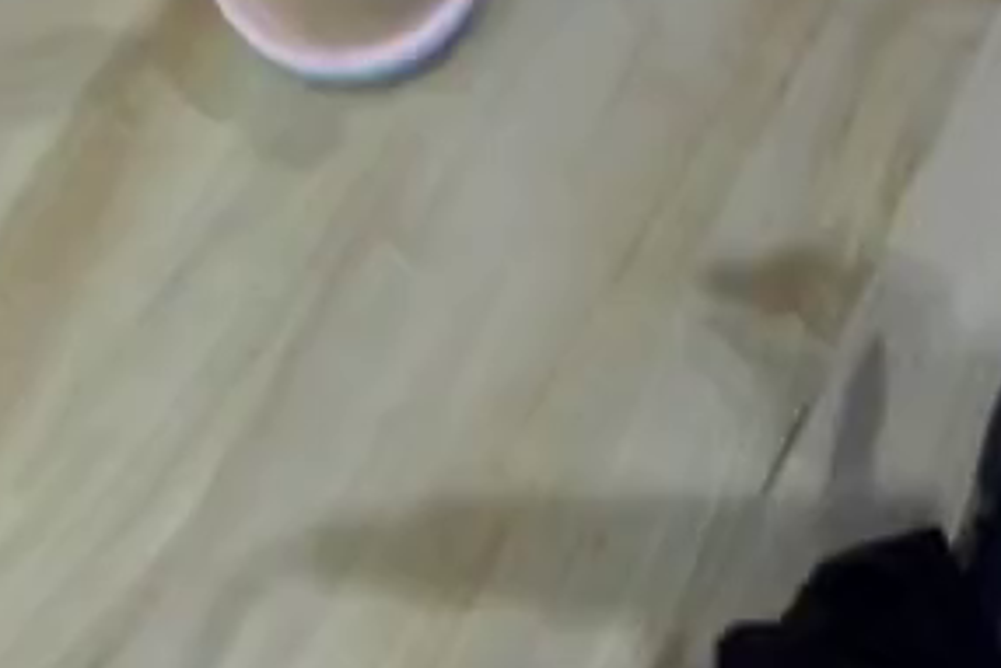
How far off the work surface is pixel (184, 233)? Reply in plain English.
Its height is 0.0 inches.
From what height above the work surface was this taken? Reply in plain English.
The camera is at 13.6 inches.
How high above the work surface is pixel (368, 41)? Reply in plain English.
It's 0.6 inches up.
